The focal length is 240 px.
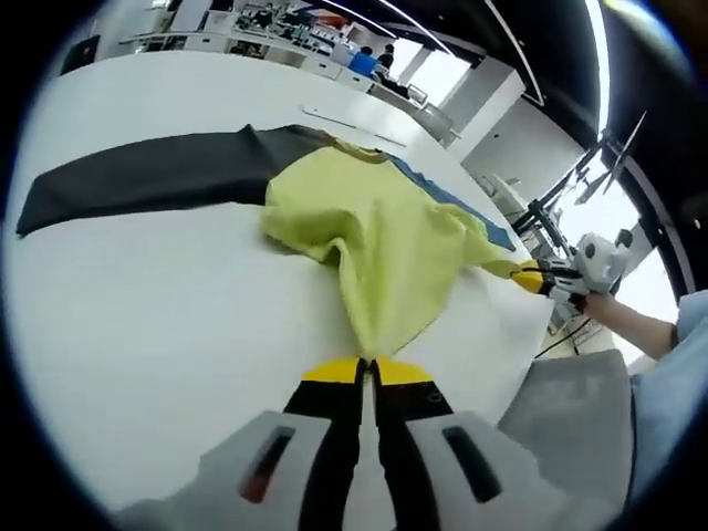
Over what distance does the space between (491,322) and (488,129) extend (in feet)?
15.72

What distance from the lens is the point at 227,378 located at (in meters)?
0.10

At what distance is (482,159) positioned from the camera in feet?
14.08

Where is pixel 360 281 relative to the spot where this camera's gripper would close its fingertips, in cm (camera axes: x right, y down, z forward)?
(-0.1, -3.6, 2.9)

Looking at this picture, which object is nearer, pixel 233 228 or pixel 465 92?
pixel 233 228

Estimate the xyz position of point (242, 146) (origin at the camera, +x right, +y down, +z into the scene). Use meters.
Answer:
(-0.141, -0.131, 0.221)

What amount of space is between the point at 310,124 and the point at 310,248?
0.948ft

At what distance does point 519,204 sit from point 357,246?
229.8 centimetres

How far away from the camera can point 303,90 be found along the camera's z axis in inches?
19.28

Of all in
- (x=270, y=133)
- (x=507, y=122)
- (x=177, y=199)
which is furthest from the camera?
(x=507, y=122)

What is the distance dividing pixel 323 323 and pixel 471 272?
250 millimetres

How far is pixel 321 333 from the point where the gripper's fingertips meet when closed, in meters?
0.04

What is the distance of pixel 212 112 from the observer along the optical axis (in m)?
0.24

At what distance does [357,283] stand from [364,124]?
0.50 metres

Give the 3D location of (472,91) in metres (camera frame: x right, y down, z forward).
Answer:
(1.999, -3.112, 3.135)

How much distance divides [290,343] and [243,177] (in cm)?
15.4

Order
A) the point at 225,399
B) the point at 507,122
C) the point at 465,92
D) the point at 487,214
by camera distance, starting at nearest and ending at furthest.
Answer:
the point at 225,399 → the point at 487,214 → the point at 465,92 → the point at 507,122

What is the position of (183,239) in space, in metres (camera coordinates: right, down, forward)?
(-0.131, -0.014, 0.130)

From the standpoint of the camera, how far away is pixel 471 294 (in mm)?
283

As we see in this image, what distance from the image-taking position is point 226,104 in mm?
267

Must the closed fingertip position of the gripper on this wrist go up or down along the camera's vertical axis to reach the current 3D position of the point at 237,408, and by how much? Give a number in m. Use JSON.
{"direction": "down", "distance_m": 0.031}

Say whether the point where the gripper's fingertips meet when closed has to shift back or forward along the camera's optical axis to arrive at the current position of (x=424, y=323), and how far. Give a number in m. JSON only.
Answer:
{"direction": "forward", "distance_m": 0.064}

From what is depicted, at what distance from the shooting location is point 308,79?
613 mm

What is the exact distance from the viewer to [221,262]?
140 mm

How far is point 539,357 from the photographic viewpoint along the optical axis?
293 mm

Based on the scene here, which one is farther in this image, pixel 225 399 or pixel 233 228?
pixel 233 228

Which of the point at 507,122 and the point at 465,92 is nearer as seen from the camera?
the point at 465,92
